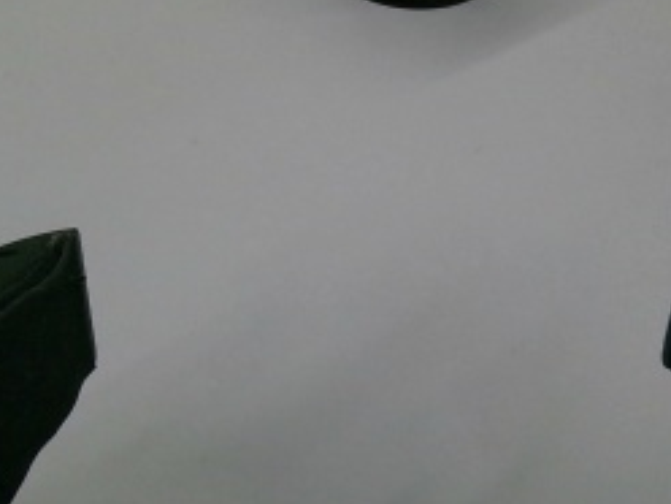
The spot at [169, 304] has a depth from the camera of 0.185 m.
The spot at [266, 47] appears at a camera distance of 0.276 m.
From where the picture was taken, the spot at [212, 329] is about 0.179 m away.
The estimated depth of the spot at [534, 312] from the camera is 0.182 m.
